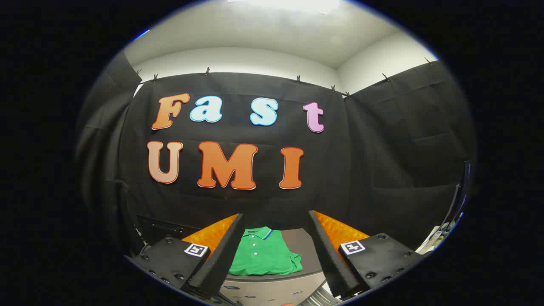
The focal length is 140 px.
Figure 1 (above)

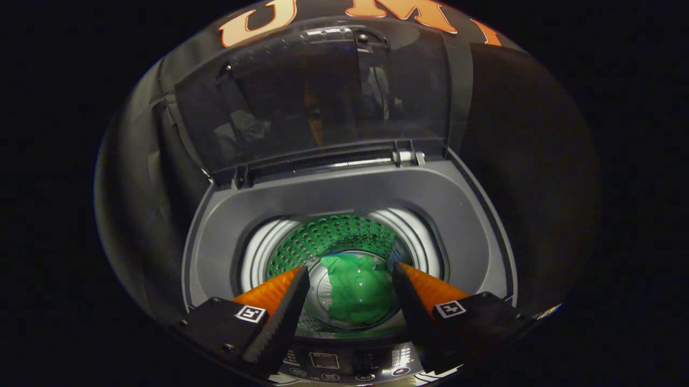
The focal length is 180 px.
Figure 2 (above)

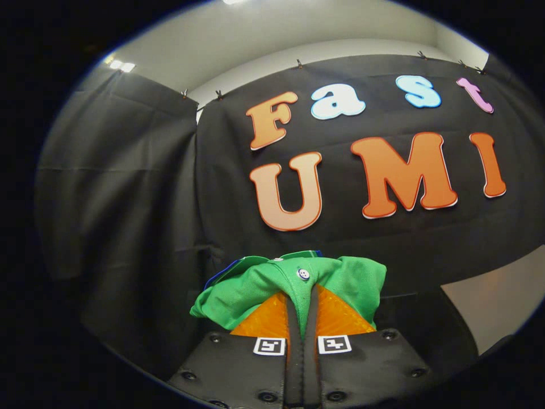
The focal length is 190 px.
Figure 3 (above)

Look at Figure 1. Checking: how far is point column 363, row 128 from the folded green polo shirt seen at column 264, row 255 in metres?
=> About 1.420 m apart.
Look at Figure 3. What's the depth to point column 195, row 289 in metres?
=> 0.719 m from the camera.
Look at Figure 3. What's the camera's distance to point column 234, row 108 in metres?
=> Approximately 1.059 m.
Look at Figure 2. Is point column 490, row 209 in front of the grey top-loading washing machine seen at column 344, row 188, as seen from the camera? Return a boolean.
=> true
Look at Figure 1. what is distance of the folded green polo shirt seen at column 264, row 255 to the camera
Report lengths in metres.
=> Around 0.399 m.
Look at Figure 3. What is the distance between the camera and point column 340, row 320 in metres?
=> That's 0.079 m.
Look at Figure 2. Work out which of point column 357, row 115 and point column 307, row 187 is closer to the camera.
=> Point column 357, row 115 is nearer.
